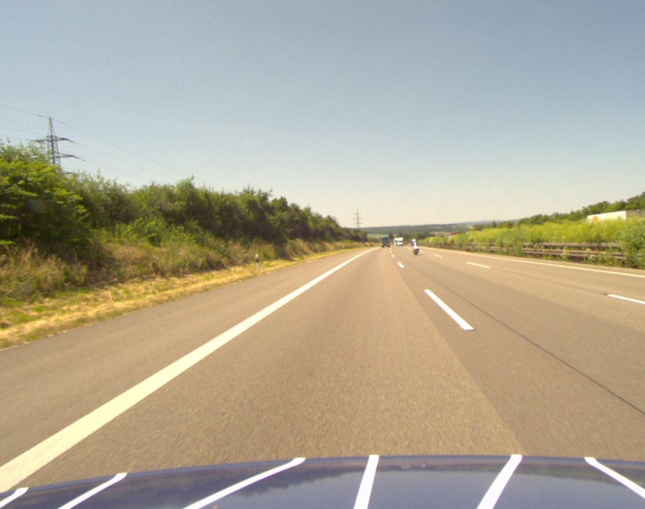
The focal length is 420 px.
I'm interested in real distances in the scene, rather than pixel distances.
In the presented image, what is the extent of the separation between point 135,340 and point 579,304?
9709 millimetres

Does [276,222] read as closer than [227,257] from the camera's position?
No

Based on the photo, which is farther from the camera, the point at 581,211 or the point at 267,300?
the point at 581,211

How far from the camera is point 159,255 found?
22.0 meters

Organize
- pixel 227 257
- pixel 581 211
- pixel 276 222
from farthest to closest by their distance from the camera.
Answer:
pixel 581 211 > pixel 276 222 > pixel 227 257

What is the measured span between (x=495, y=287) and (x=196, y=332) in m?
9.53

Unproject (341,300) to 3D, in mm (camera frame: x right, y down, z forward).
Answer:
(624, 1315, 12160)

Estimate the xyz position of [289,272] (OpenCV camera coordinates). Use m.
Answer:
(-1.66, 1.04, 24.45)

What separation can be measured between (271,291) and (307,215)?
185 feet

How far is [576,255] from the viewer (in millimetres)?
21055

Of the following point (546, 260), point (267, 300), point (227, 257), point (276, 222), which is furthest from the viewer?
point (276, 222)

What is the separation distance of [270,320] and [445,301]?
4621 millimetres

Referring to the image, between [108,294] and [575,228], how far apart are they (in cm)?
2297

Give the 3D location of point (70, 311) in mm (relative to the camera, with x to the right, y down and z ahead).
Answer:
(-6684, 1538, 12432)

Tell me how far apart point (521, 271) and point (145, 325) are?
16774 mm

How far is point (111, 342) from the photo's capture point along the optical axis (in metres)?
8.21

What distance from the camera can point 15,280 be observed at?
12.2 meters

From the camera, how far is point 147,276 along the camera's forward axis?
18.6 meters

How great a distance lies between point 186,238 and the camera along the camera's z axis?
84.6ft

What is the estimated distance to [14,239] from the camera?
52.9 ft

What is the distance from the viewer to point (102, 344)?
26.4 ft

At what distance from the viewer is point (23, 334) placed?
9304mm

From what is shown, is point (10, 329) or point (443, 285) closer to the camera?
point (10, 329)
